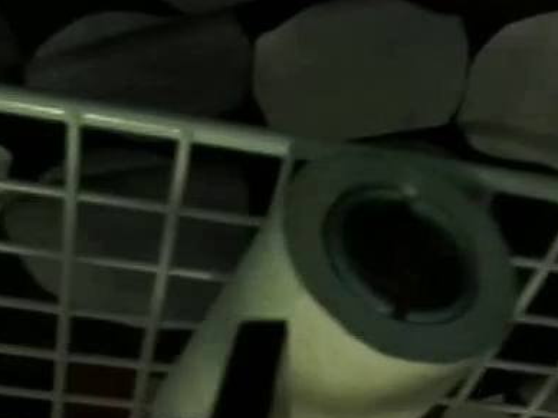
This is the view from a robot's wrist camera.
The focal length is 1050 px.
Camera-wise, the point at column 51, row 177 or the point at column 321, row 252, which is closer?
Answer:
The point at column 321, row 252.
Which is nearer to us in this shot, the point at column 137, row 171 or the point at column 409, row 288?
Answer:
The point at column 409, row 288.
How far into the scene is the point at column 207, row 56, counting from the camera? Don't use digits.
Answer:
Forty-four centimetres.
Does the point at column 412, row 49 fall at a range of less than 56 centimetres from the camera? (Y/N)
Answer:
Y.
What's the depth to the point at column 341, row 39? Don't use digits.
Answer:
Forty-three centimetres.
